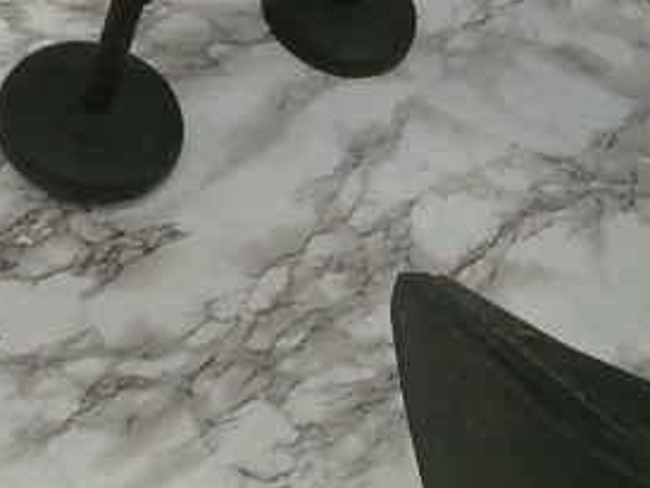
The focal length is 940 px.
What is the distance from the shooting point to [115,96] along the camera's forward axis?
511mm

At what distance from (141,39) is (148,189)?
0.385 feet

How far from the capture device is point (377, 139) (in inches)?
24.04

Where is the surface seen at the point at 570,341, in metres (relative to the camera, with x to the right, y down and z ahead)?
(0.144, 0.057, 0.595)

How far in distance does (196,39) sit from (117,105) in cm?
9.7

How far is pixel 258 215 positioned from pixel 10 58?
176 mm

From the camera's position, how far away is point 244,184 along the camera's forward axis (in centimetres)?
55.7

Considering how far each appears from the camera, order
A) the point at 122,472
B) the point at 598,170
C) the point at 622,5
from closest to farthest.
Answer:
the point at 122,472, the point at 598,170, the point at 622,5

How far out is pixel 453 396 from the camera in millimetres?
126

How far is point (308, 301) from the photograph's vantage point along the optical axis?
1.767 feet

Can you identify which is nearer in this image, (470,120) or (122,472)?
(122,472)

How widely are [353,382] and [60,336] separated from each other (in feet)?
0.532

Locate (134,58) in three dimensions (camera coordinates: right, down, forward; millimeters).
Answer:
(-114, -111, 542)

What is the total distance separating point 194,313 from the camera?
50.8 cm

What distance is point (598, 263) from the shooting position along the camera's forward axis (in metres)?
0.632

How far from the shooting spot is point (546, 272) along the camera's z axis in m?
0.612

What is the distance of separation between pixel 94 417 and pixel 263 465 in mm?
90

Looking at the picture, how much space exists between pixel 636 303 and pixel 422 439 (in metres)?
0.520

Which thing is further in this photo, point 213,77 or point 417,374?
point 213,77

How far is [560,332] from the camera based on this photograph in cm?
59.5

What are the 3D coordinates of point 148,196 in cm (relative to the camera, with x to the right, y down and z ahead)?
(-10.2, -2.7, 52.9)

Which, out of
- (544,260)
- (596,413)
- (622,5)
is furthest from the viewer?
(622,5)

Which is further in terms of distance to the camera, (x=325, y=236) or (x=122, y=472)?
(x=325, y=236)
